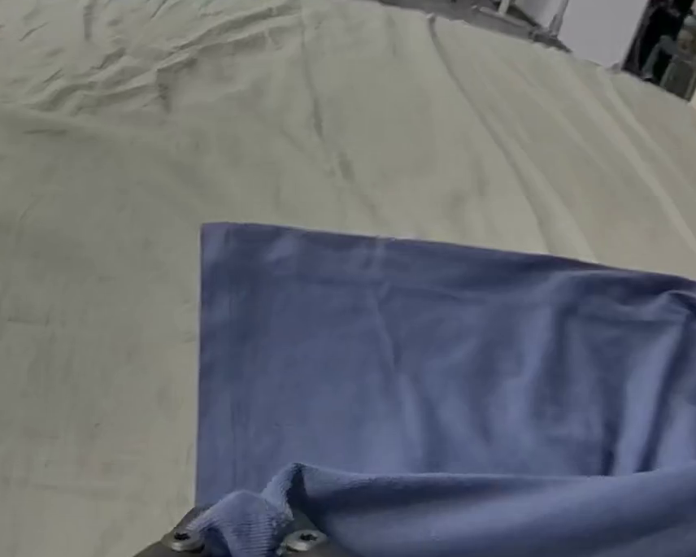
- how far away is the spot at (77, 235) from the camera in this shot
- 23.6cm
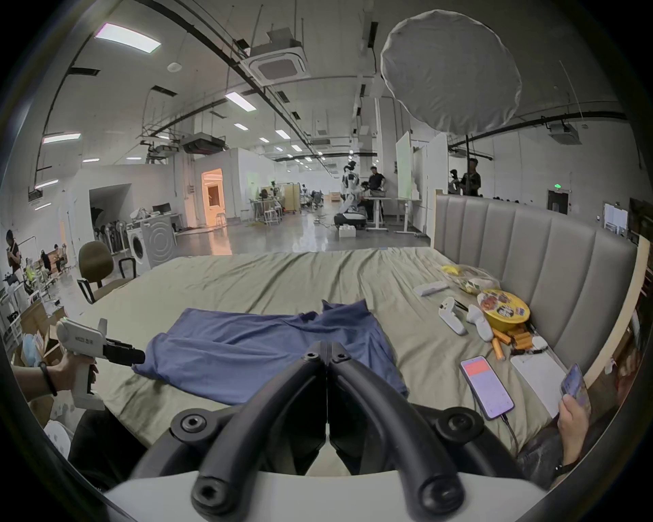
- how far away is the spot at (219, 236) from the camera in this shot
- 472.9cm
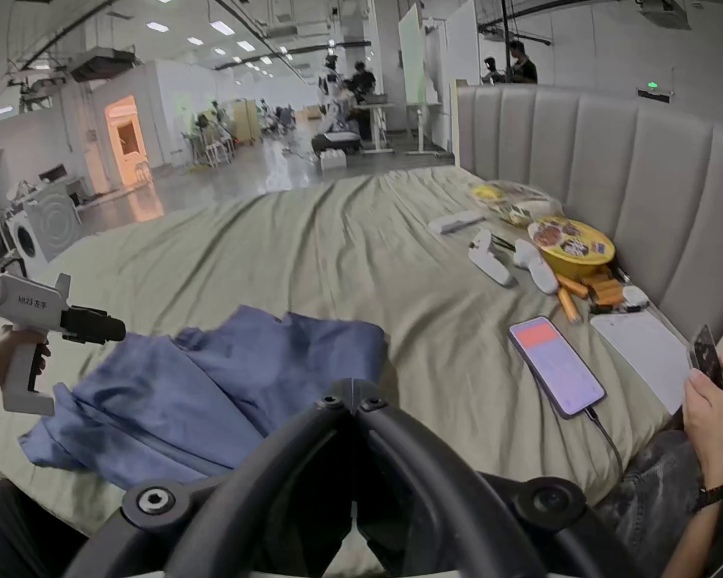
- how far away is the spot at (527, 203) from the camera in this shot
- 54.8cm
